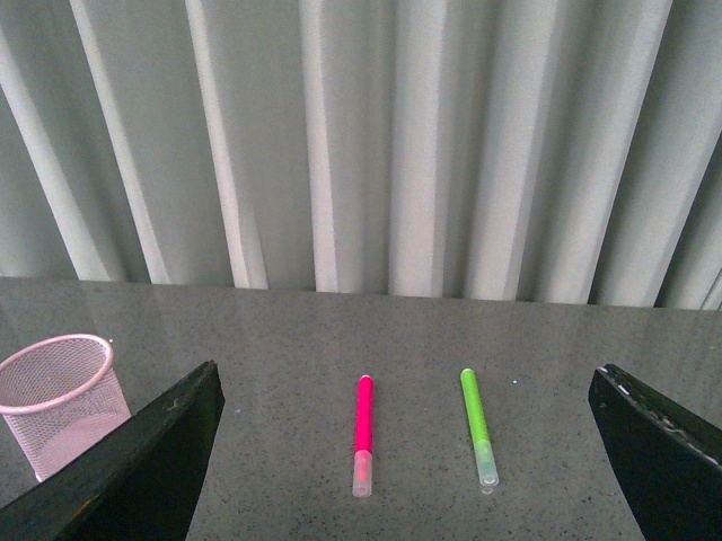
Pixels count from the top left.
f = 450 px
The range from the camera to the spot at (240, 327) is twenty-three inches.
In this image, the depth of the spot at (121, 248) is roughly twenty-eight inches.
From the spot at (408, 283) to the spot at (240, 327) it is nine inches.
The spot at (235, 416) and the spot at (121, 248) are sixteen inches apart.
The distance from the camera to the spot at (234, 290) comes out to twenty-six inches.
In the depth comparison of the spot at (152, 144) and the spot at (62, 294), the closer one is the spot at (152, 144).
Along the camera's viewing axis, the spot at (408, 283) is twenty-five inches out.
